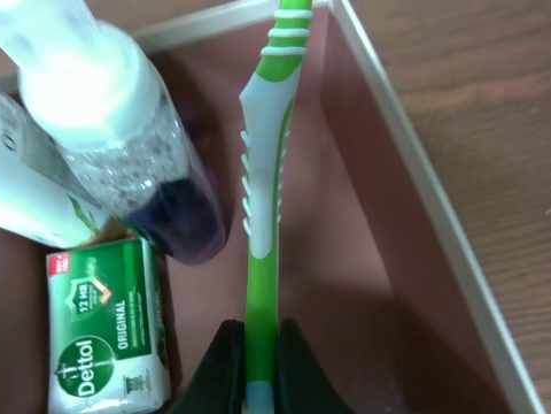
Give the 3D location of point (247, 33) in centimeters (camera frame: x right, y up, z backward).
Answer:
(-1.4, 8.2, -17.7)

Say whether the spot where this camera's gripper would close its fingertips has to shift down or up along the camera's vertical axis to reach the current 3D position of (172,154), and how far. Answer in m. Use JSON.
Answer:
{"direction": "up", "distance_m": 0.053}

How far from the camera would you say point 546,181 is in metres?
0.23

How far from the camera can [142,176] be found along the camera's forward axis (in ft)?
0.43

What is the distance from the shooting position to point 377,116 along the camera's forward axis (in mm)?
159

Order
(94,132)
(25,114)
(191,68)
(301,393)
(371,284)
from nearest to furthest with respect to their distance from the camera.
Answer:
1. (301,393)
2. (94,132)
3. (25,114)
4. (191,68)
5. (371,284)

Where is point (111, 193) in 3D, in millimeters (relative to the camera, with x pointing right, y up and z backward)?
(-58, 5, -129)

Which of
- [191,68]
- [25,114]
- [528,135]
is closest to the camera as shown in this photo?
[25,114]

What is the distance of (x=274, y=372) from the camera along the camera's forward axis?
84 millimetres

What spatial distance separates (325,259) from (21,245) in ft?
0.53

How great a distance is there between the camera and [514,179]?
0.749ft

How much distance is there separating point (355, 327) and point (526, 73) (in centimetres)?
20.1

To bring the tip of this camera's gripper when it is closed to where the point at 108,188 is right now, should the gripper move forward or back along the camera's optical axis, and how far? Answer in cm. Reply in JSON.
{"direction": "forward", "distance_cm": 3.4}

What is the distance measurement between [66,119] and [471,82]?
24.5cm

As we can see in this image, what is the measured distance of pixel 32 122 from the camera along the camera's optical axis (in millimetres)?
144

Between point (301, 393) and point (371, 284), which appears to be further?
point (371, 284)

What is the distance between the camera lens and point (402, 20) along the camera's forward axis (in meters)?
0.27

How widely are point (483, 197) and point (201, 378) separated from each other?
210 mm

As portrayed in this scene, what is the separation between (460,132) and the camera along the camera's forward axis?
0.24 m

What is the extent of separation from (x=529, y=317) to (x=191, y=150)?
193 millimetres

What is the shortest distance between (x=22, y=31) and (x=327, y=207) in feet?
0.56

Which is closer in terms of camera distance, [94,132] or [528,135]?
[94,132]

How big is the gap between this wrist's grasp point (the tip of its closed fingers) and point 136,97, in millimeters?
82

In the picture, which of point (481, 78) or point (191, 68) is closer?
point (191, 68)

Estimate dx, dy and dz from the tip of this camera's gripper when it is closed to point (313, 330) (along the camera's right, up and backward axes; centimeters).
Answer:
(2.8, -3.2, -10.7)

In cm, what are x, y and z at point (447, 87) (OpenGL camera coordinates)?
(11.2, 7.8, -25.2)

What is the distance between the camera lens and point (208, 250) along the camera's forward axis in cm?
20.5
